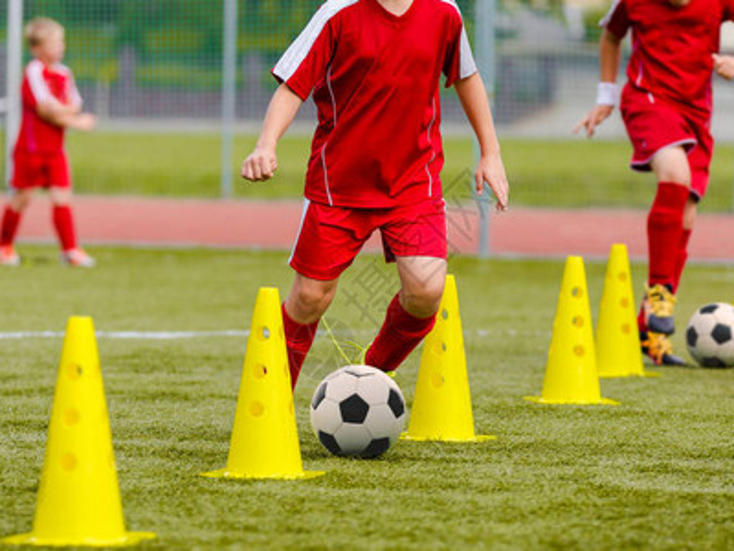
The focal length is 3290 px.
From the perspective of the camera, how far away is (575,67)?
3579cm

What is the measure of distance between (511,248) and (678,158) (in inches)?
618

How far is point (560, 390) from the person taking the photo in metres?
12.4

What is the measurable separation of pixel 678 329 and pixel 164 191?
2623 centimetres

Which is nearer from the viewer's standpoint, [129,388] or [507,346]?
[129,388]

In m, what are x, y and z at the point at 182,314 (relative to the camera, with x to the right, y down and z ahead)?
(-1.06, 0.23, 18.84)

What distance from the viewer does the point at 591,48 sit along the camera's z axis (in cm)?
3523

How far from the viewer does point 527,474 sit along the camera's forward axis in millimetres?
9262

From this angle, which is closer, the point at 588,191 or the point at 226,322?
the point at 226,322

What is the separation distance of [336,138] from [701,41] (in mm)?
5276

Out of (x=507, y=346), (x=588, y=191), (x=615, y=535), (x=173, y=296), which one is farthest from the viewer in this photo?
(x=588, y=191)

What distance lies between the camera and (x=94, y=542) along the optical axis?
7295 millimetres

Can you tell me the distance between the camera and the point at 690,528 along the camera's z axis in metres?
7.88

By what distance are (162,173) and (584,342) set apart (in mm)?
37294

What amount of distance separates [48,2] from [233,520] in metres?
33.0

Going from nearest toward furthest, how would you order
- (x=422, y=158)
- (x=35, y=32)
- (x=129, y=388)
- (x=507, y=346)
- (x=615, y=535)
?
(x=615, y=535) < (x=422, y=158) < (x=129, y=388) < (x=507, y=346) < (x=35, y=32)

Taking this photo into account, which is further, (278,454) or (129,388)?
(129,388)

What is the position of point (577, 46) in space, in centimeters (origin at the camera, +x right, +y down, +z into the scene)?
(226, -245, 3529)

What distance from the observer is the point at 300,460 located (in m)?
9.10

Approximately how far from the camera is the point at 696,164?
51.3 ft

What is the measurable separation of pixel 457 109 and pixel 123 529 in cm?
3997

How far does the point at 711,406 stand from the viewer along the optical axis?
483 inches

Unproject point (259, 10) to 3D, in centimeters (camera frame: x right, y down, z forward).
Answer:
(-128, -315, 3908)
